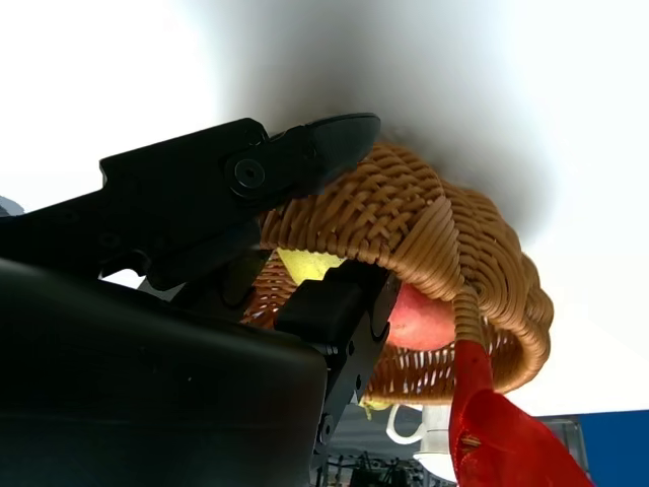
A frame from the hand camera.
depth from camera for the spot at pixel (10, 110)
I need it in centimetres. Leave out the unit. 23.4
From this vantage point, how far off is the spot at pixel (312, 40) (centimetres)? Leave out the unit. 16.7
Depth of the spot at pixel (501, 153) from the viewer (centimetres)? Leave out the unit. 19.9
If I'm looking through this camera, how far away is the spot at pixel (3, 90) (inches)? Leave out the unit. 8.8
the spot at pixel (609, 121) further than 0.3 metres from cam No.
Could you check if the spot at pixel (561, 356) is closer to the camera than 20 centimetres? No.
